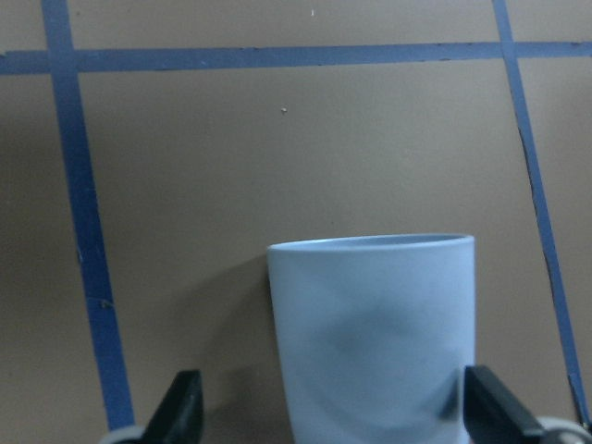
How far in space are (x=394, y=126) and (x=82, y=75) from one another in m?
0.148

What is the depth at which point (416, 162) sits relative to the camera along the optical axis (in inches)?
8.94

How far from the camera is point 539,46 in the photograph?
0.861 feet

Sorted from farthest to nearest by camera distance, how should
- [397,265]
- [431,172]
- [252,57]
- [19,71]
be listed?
[431,172], [252,57], [19,71], [397,265]

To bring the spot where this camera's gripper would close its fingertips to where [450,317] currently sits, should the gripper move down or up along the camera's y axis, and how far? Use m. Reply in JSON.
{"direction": "up", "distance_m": 0.025}

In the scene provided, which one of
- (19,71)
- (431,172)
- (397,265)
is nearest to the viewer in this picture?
(397,265)

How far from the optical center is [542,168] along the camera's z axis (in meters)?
0.254

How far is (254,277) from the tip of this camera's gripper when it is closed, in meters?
0.057

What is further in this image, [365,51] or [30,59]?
[365,51]

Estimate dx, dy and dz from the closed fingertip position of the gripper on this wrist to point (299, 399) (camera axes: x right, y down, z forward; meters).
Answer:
(-0.011, 0.007, -0.003)

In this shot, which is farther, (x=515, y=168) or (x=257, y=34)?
(x=515, y=168)

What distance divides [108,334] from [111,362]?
0.011 metres

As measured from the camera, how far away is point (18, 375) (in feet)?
0.532

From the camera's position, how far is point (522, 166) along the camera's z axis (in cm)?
25.0

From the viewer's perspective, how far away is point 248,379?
19.0cm

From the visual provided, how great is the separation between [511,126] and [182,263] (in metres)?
0.200

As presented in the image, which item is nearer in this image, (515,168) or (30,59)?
(30,59)

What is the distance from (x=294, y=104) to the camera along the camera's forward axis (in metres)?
0.208

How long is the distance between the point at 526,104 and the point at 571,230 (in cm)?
8.1

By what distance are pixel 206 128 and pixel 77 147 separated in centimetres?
5.4

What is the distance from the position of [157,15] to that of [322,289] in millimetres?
143

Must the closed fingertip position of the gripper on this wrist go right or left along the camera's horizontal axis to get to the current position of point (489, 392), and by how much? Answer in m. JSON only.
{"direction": "right", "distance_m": 0.044}

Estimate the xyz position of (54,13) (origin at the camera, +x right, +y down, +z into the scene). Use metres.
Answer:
(-0.101, -0.088, 0.178)

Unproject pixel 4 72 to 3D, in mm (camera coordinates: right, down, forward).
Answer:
(-117, -60, 170)

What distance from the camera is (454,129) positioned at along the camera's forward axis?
0.237 metres

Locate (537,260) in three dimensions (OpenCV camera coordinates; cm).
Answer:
(13.9, 2.1, 24.7)

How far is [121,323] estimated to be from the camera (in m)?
0.176
